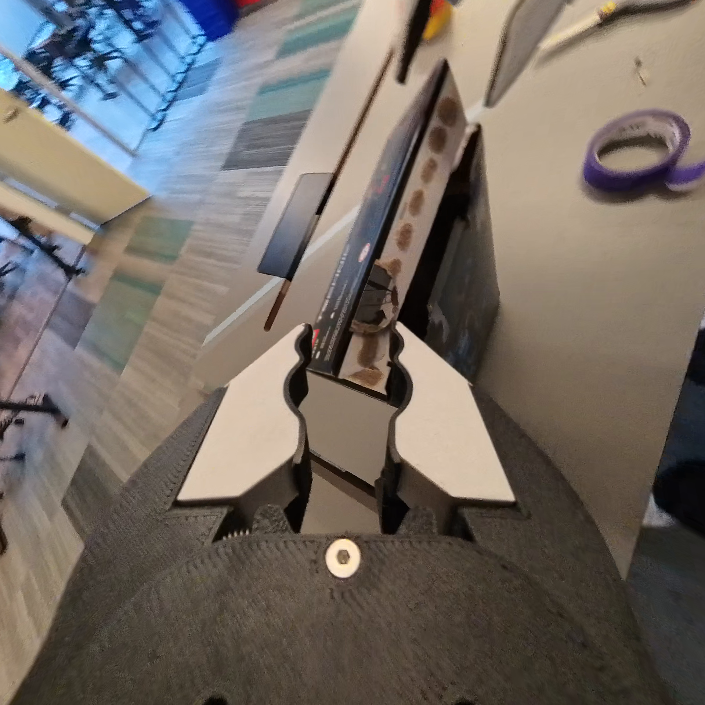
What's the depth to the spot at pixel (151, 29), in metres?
3.622
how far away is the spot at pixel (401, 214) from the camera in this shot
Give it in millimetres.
156
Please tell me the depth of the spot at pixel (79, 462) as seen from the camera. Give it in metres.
2.138
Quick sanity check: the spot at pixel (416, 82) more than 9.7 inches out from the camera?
yep
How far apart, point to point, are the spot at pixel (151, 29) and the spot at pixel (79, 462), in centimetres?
500.2
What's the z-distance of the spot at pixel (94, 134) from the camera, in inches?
164.7
